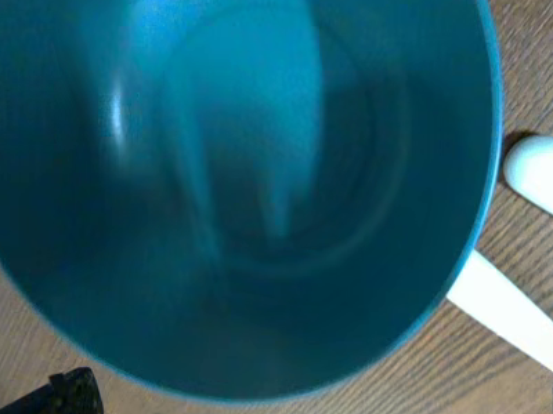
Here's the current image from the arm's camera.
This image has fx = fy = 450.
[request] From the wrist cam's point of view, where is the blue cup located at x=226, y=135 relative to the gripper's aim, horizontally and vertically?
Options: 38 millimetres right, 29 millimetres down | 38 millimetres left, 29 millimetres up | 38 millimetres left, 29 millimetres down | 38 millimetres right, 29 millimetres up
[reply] 38 millimetres left, 29 millimetres up
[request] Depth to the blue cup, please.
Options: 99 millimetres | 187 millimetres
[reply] 187 millimetres
